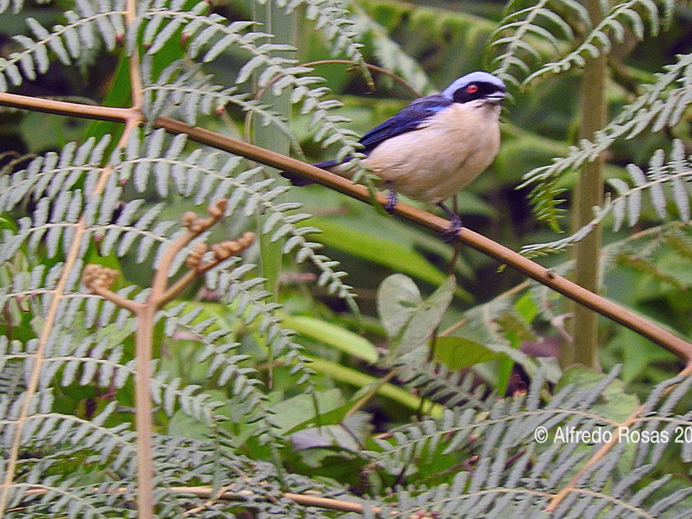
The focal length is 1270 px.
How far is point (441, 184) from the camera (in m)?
0.801
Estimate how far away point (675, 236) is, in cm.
71.3
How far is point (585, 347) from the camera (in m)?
0.723
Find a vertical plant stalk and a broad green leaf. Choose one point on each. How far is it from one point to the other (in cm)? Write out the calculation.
Vertical plant stalk: pixel (587, 205), depth ≈ 73.6 cm
Broad green leaf: pixel (333, 336), depth ≈ 87.6 cm
Offset in the image plane ≈ 17.7 cm
Depth offset = 87.6 − 73.6 = 14.0 cm
Total distance = √(offset in the image plane² + depth offset²) = √(17.7² + 14.0²) = 22.6 cm
